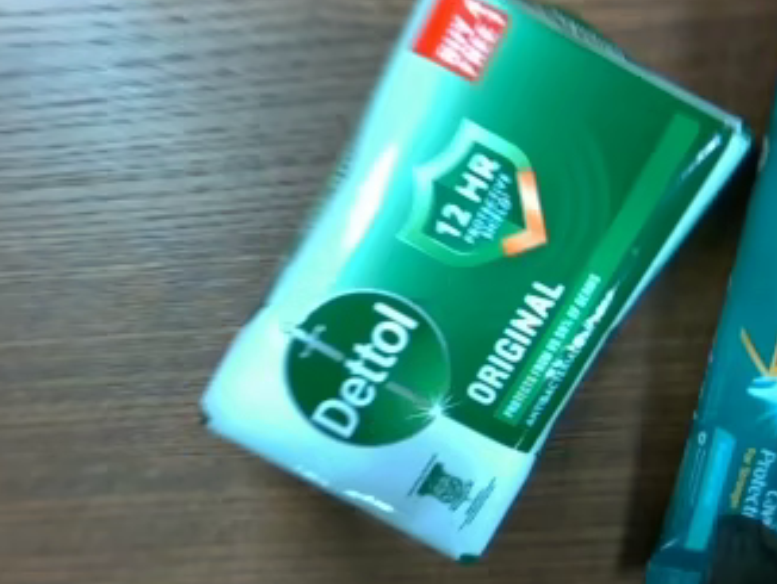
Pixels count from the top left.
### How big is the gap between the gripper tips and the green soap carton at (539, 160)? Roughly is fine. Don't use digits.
seven centimetres

